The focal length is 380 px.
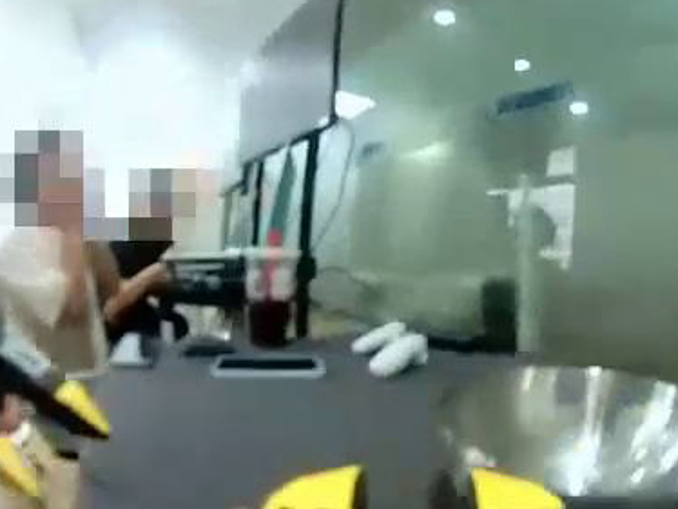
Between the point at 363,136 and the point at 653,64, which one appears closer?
the point at 653,64

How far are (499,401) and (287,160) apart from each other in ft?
2.467

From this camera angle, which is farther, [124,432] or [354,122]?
[354,122]

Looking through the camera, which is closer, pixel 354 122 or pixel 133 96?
pixel 354 122

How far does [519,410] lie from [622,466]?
91 millimetres

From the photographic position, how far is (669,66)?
15.11 inches

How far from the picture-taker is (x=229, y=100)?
2369mm

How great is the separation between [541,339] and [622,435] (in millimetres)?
490

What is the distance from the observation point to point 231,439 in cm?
32.4

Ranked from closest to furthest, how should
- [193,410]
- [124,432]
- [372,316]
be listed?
[124,432] → [193,410] → [372,316]

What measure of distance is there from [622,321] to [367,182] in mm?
902

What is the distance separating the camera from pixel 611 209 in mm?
508

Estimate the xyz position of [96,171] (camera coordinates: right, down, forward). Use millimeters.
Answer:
(-1667, -599, 2177)

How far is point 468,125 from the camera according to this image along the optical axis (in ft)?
2.705

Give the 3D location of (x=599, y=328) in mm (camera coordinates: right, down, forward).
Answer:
(433, 118, 524)

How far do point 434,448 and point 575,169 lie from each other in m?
0.541

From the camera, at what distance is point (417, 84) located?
39.57 inches

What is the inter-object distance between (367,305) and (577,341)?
0.732 meters

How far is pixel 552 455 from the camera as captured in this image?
0.702ft

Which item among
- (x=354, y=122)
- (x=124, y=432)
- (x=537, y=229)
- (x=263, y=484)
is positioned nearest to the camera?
(x=263, y=484)

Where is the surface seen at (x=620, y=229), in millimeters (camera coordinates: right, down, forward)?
(445, -54, 491)

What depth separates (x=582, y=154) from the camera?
0.558 m

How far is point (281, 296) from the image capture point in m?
0.681
